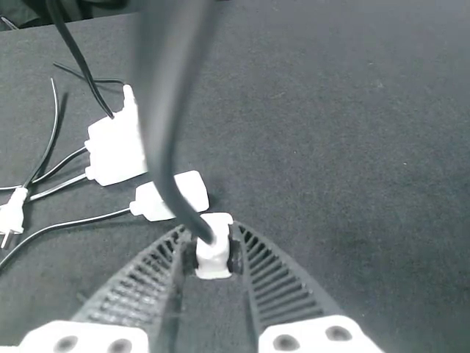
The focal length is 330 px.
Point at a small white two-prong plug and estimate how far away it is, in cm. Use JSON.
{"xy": [212, 254], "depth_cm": 11.7}
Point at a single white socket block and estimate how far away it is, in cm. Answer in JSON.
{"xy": [192, 189], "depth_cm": 23.8}
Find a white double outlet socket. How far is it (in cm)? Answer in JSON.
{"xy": [114, 146], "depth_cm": 27.0}
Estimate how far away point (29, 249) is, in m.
0.247
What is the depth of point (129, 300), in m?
0.085
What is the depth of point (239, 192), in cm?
24.7
